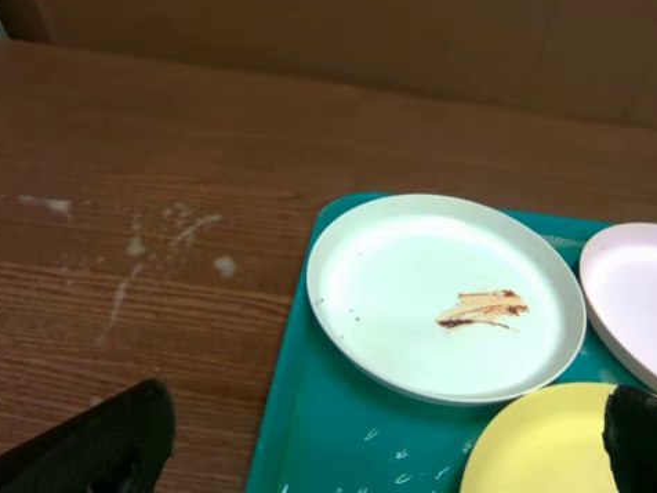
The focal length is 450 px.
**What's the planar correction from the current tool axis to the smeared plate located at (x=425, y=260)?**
1.1 in right, then 3.4 in down

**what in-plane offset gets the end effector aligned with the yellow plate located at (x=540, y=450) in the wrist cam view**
3.1 in right, then 4.9 in down

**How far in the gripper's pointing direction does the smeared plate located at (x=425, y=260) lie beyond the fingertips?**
9.0 in

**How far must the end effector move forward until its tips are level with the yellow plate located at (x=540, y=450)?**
3.6 in

